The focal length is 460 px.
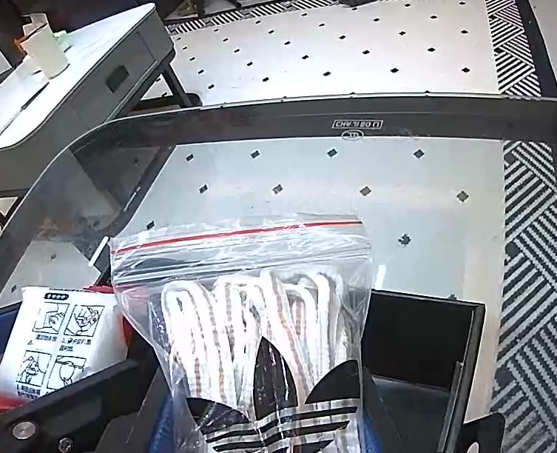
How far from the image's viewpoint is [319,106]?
36.7 cm

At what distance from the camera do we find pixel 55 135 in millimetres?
842

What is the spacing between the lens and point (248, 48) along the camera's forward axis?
1471 mm

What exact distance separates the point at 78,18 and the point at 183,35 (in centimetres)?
76.7

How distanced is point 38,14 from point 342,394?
2.711 meters

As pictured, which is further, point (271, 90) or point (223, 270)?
point (271, 90)

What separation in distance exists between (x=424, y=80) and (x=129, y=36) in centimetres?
72.7

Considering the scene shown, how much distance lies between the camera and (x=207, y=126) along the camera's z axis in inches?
16.48

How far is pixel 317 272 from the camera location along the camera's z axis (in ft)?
0.403

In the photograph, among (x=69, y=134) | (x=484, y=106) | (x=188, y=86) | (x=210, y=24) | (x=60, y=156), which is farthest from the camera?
(x=210, y=24)

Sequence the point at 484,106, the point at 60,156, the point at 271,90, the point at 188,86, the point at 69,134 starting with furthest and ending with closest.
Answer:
1. the point at 188,86
2. the point at 271,90
3. the point at 69,134
4. the point at 60,156
5. the point at 484,106

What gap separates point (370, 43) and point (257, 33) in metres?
0.477

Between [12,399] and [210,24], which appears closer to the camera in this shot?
[12,399]

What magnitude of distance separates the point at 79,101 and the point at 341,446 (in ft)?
3.169

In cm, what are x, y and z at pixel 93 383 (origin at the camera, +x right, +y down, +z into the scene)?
(-5.4, 4.5, 11.8)

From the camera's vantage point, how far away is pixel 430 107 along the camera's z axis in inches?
12.97

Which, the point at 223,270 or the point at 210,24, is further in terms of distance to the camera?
the point at 210,24

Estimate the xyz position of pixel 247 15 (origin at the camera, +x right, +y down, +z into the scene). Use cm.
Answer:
(-11.9, -86.0, 170.4)

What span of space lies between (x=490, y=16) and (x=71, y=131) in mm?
1209

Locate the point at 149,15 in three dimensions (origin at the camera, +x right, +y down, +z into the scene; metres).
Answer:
(-0.325, -0.551, 1.055)

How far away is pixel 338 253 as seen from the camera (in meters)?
0.128

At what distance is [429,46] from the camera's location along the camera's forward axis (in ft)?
3.770

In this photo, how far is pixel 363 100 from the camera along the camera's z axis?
35.3 cm
